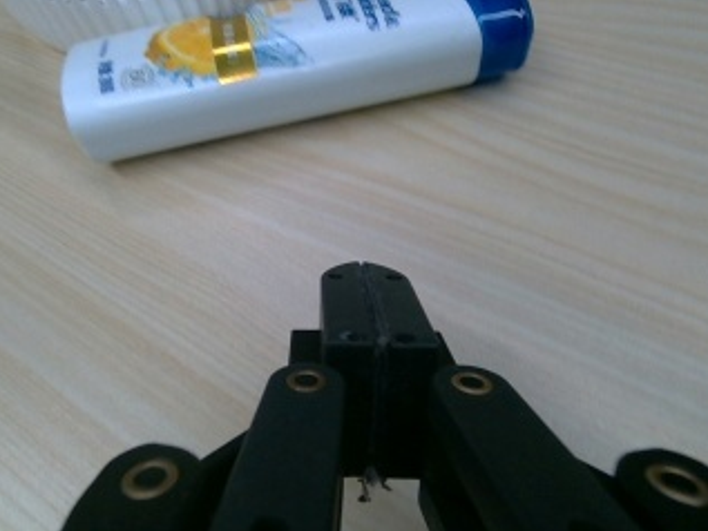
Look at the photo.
Which sits closer to the camera, the spot at pixel (45, 36) or the spot at pixel (472, 355), in this frame?
=> The spot at pixel (472, 355)
Measure how far the bottle near (286, 65) and the spot at pixel (112, 451) are from each other. Report lengths in centimetres.
=> 13.7 centimetres
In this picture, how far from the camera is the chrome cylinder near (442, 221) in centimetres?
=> Not in view
